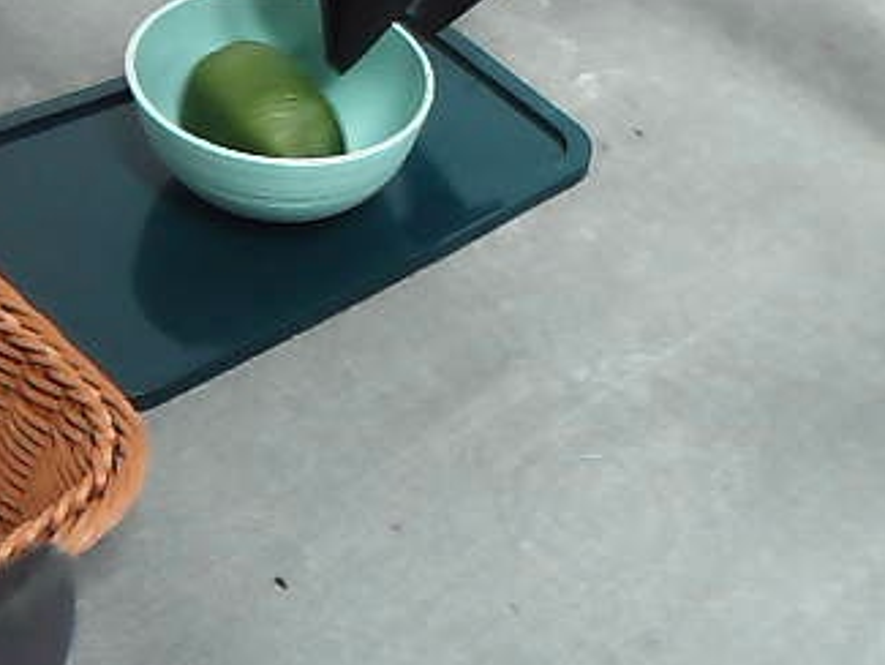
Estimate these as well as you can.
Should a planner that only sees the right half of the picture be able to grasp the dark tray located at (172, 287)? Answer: No.
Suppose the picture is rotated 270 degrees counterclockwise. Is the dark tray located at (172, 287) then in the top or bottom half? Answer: Top.
